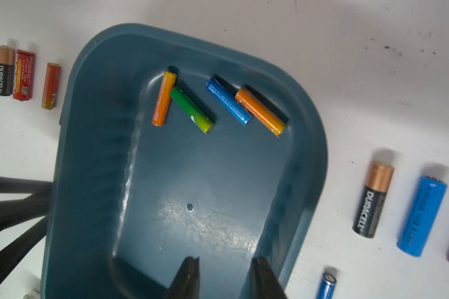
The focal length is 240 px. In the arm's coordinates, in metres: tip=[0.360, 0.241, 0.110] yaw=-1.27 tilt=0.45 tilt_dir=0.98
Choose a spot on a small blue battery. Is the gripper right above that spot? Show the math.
Small blue battery: pixel (432, 188)
Going straight down, the gripper lands at: (255, 188)
Error right in the image ≈ 0.110 m
Error up in the image ≈ 0.015 m
Image right, in the arm's axes = (cos(yaw), sin(yaw)) = (cos(-1.27), sin(-1.27)) = (0.296, -0.955)
Image up, in the arm's axes = (-sin(yaw), cos(yaw)) = (0.955, 0.296)
Move = error right * image right + error up * image up = 0.110 * (0.296, -0.955) + 0.015 * (0.955, 0.296) = (0.047, -0.101) m
New position = tip + move = (0.360, 0.241) + (0.047, -0.101) = (0.407, 0.140) m
Length of the move = sqrt(0.047^2 + (-0.101)^2) = 0.111 m
Lined up (within 0.02 m)? 0.111 >= 0.02, so no
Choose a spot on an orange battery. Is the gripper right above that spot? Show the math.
Orange battery: pixel (245, 96)
Going straight down, the gripper lands at: (255, 188)
Error right in the image ≈ -0.008 m
Error up in the image ≈ 0.068 m
Image right, in the arm's axes = (cos(yaw), sin(yaw)) = (cos(-1.27), sin(-1.27)) = (0.296, -0.955)
Image up, in the arm's axes = (-sin(yaw), cos(yaw)) = (0.955, 0.296)
Move = error right * image right + error up * image up = -0.008 * (0.296, -0.955) + 0.068 * (0.955, 0.296) = (0.063, 0.028) m
New position = tip + move = (0.360, 0.241) + (0.063, 0.028) = (0.423, 0.269) m
Length of the move = sqrt(0.063^2 + 0.028^2) = 0.069 m
Lined up (within 0.02 m)? 0.069 >= 0.02, so no
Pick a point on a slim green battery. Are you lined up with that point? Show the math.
Slim green battery: pixel (179, 96)
Going straight down, the gripper lands at: (255, 188)
Error right in the image ≈ -0.062 m
Error up in the image ≈ 0.067 m
Image right, in the arm's axes = (cos(yaw), sin(yaw)) = (cos(-1.27), sin(-1.27)) = (0.296, -0.955)
Image up, in the arm's axes = (-sin(yaw), cos(yaw)) = (0.955, 0.296)
Move = error right * image right + error up * image up = -0.062 * (0.296, -0.955) + 0.067 * (0.955, 0.296) = (0.046, 0.079) m
New position = tip + move = (0.360, 0.241) + (0.046, 0.079) = (0.406, 0.320) m
Length of the move = sqrt(0.046^2 + 0.079^2) = 0.091 m
Lined up (within 0.02 m)? 0.091 >= 0.02, so no
